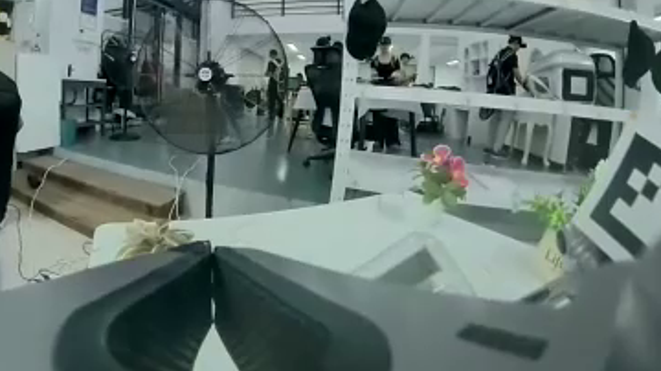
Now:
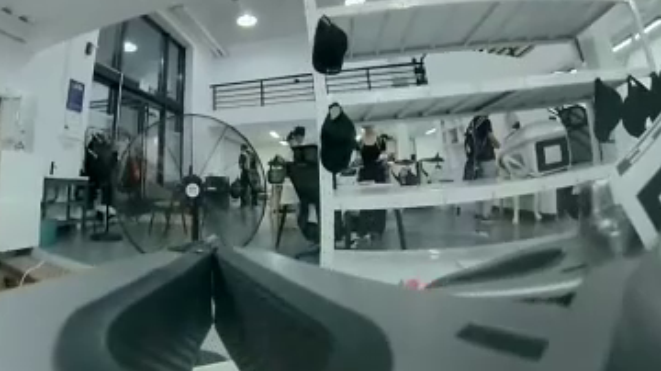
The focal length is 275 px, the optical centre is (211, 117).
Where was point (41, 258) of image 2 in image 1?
[63, 156]
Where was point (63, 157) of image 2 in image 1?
[79, 60]
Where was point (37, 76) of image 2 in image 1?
out of view
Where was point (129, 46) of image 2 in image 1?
out of view
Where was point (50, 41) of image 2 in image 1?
out of view
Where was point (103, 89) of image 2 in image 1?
out of view
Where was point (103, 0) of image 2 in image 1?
out of view
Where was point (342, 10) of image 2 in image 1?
out of view
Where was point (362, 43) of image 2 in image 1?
out of view
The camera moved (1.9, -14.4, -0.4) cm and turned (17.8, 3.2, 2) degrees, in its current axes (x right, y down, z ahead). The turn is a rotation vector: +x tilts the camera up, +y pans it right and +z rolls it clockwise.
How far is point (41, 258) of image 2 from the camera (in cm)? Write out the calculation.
Same point in image 1: (63, 156)
Lens distortion: too large to triangulate
Depth: about 235.8 cm
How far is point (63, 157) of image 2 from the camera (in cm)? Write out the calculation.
Same point in image 1: (79, 60)
Lens distortion: too large to triangulate
Depth: about 339.4 cm
